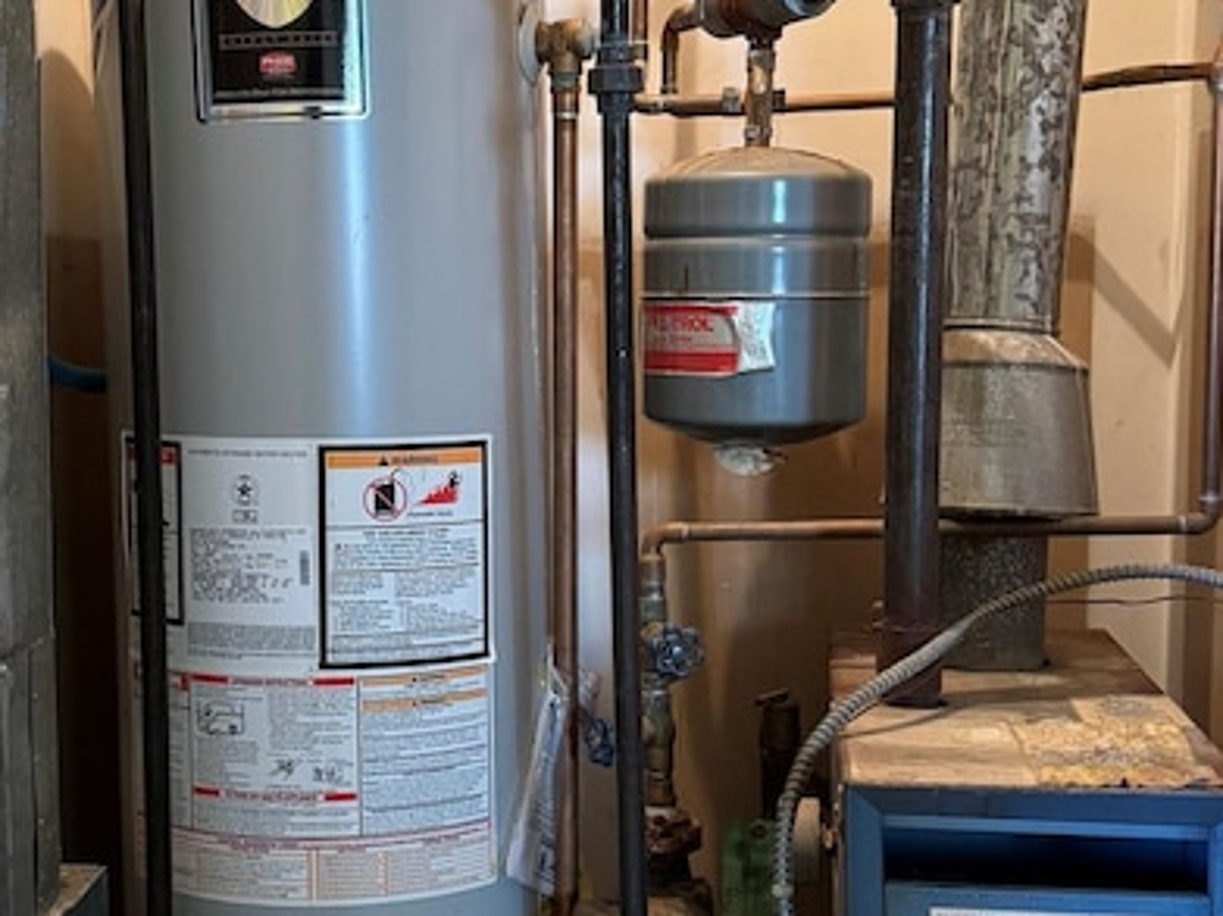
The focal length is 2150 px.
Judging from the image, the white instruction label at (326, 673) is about 0.4 m long.
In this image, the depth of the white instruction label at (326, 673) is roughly 1.8 m.
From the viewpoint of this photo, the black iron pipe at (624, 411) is 1.8 m away.
